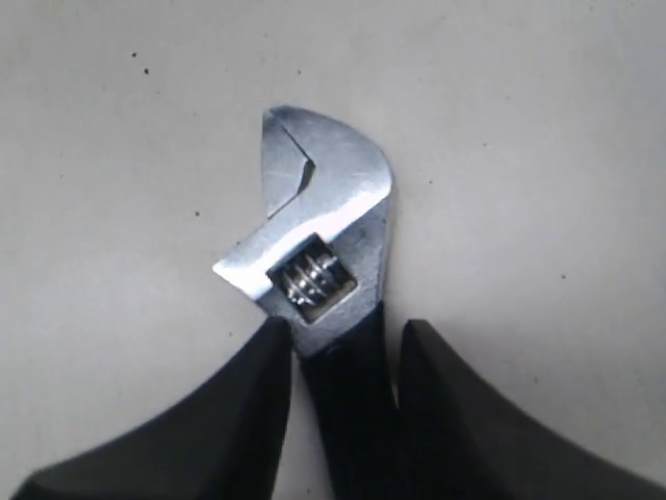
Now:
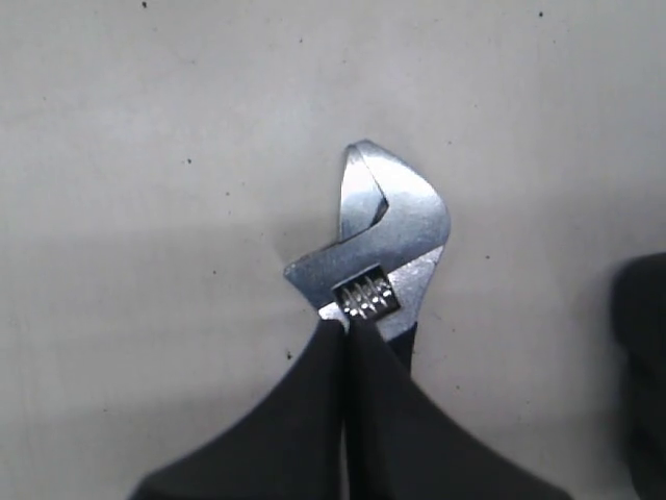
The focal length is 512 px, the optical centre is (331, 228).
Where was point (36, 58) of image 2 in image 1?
[57, 133]
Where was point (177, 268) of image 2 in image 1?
[195, 332]
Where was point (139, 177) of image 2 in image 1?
[153, 235]
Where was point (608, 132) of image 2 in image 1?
out of view
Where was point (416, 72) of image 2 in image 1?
[444, 71]
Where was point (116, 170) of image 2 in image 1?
[130, 231]
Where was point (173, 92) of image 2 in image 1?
[182, 142]
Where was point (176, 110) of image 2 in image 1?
[186, 160]
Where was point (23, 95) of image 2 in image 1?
[45, 170]
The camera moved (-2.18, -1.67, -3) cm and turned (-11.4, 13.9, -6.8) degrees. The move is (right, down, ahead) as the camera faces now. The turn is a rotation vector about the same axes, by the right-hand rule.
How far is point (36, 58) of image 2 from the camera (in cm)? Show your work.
Same point in image 1: (57, 133)
Lens distortion: small
Without the rotation = (57, 133) rotated by (11.4, -13.9, 6.8) degrees = (-137, -59)
Shift in x = -137 - 36 = -173 px
Pixels from centre = -137 - 331 = -468 px
Depth = (focal length * move right - pixels from centre * move ahead) / shift = (512 * (-2.18) - (-468) * (-3)) / (-173) = (-1116.16 - 1404) / (-173) = -2520.16 / (-173) = 14.6 cm
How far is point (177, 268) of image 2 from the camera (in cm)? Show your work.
Same point in image 1: (195, 332)
Lens distortion: small
Without the rotation = (195, 332) rotated by (11.4, -13.9, 6.8) degrees = (47, 208)
Shift in x = 47 - 177 = -130 px
Pixels from centre = 47 - 331 = -284 px
Depth = (focal length * move right - pixels from centre * move ahead) / shift = (512 * (-2.18) - (-284) * (-3)) / (-130) = (-1116.16 - 852) / (-130) = -1968.16 / (-130) = 15.1 cm
